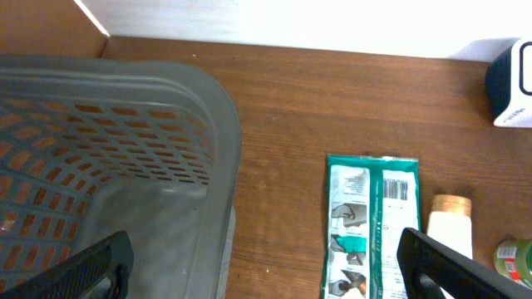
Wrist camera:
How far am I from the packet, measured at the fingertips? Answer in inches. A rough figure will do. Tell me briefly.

approx 15 inches

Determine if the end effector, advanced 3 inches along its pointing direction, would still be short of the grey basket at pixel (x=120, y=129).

Yes.

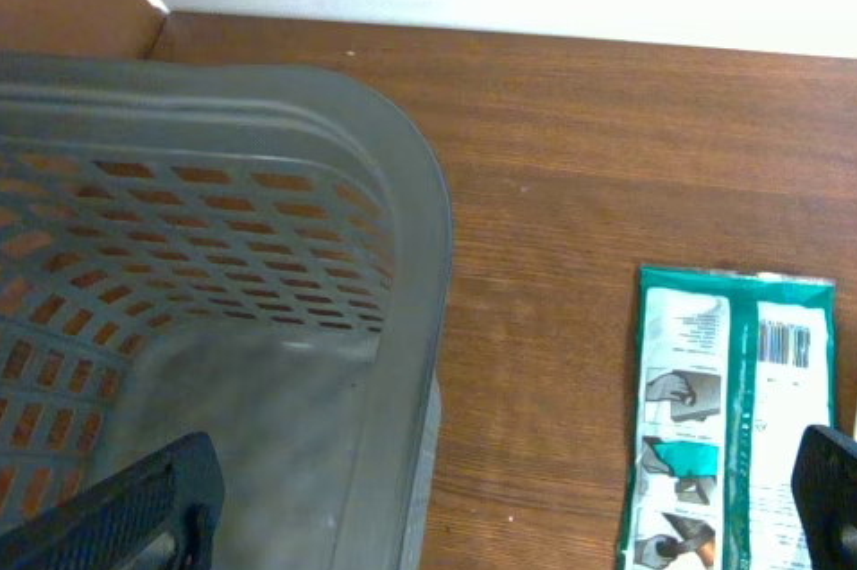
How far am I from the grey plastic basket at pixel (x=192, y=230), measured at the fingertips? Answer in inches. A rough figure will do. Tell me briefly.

approx 10 inches

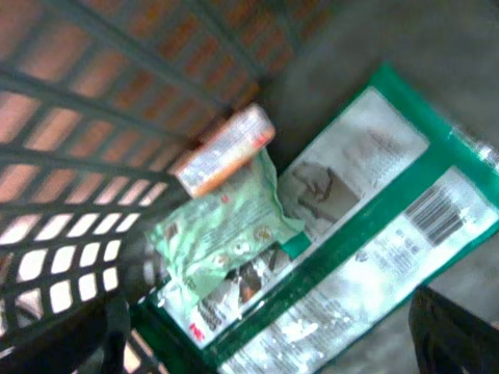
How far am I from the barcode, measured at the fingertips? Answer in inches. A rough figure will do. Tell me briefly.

approx 7 inches

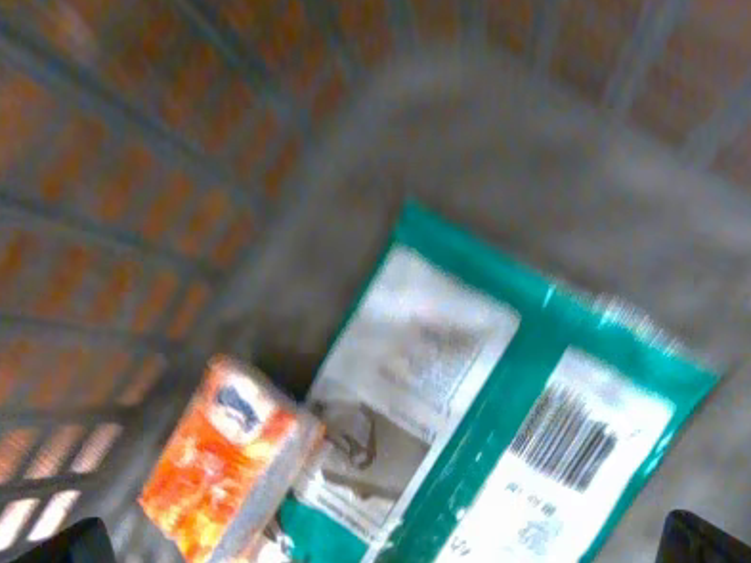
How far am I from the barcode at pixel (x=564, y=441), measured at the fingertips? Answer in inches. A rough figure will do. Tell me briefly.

approx 7 inches

